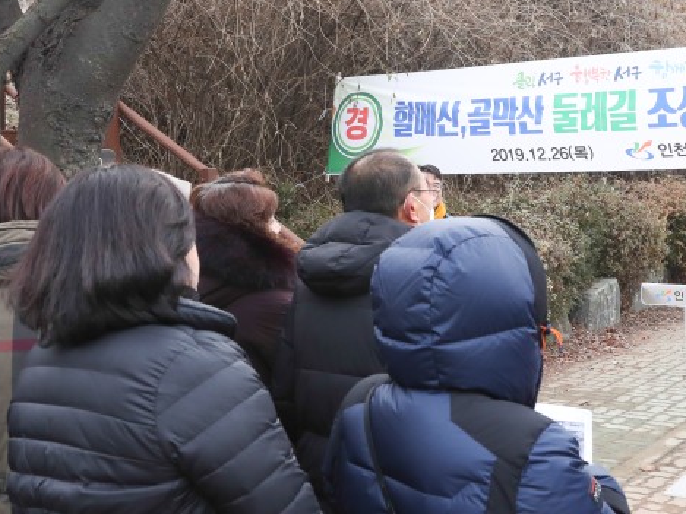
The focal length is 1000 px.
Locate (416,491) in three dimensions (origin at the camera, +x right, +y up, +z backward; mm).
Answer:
(138, -434, -1881)

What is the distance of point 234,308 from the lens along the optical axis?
3097 millimetres

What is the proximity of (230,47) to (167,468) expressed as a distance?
8.13m

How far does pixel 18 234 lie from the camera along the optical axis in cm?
219

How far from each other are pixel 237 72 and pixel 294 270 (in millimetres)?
6691

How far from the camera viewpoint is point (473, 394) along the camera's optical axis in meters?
1.87

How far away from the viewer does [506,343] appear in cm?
185

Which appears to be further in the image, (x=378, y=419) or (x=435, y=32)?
(x=435, y=32)

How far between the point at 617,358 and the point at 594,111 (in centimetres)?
260

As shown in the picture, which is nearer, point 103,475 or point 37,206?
point 103,475

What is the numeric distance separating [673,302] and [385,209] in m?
2.42

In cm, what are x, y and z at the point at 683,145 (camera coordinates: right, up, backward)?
(244, 80, -699)

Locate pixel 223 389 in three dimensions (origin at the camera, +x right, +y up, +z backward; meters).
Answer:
(-0.20, -0.22, -1.72)

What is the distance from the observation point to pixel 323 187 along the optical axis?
10.1 meters

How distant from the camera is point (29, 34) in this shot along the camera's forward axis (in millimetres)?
3993

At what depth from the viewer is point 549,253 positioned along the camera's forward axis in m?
9.01

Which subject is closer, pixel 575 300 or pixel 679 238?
pixel 575 300

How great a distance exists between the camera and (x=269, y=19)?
9.42 metres

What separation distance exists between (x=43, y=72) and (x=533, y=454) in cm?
296

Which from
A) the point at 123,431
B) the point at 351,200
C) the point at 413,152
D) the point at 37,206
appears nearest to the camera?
the point at 123,431

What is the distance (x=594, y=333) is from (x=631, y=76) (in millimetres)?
3268

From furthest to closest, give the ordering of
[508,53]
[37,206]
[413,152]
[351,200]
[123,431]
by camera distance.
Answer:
[508,53], [413,152], [351,200], [37,206], [123,431]

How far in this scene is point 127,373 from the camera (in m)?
1.71
